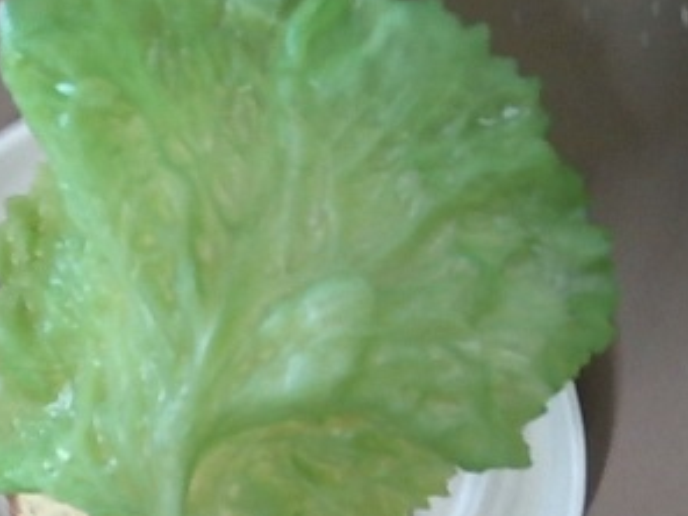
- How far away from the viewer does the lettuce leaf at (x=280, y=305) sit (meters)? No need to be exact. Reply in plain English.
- The scene depth at the lettuce leaf at (x=280, y=305) is 0.16 meters.
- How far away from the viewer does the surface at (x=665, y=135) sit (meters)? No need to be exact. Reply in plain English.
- The scene depth at the surface at (x=665, y=135) is 0.22 meters.
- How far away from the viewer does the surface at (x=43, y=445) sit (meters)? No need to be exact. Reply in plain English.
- The scene depth at the surface at (x=43, y=445) is 0.17 meters.
